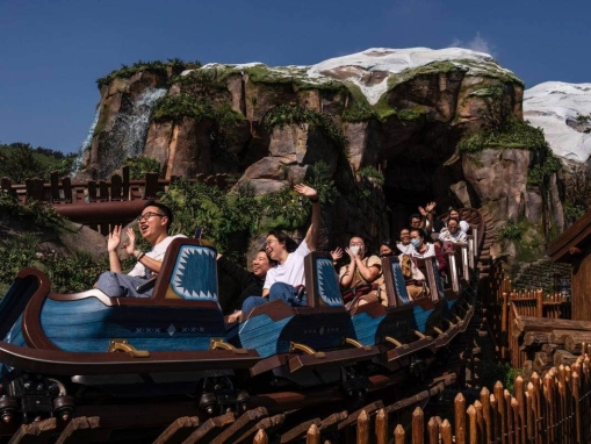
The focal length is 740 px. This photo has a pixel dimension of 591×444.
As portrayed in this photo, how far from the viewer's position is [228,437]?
4145 millimetres

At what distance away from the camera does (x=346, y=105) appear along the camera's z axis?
2351 centimetres

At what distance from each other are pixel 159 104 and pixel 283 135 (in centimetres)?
429

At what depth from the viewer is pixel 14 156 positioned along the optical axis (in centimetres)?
3427

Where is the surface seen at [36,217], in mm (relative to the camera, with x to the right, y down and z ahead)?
(-3369, -53, 9535)

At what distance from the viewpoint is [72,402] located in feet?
12.7

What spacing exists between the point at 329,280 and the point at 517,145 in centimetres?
1931

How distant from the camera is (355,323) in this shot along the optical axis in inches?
248

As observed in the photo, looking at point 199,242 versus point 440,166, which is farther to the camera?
point 440,166

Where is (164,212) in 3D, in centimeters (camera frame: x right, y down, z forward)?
(-92, -7, 515)

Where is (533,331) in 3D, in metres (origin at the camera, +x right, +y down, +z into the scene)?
(3.13, 1.44, 9.78)

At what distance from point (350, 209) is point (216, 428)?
15.0m

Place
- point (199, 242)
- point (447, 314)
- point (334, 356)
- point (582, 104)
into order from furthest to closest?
point (582, 104), point (447, 314), point (334, 356), point (199, 242)

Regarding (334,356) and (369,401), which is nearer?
(334,356)

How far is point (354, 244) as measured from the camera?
8.06m

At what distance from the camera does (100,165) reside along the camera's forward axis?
22339mm

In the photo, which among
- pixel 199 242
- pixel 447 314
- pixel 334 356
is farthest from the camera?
pixel 447 314

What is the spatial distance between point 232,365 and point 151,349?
1.82 ft

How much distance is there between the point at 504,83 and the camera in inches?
1004

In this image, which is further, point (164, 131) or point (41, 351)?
point (164, 131)

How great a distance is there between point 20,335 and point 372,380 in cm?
332

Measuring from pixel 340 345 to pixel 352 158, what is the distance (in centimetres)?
1689

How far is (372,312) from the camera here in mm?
6451
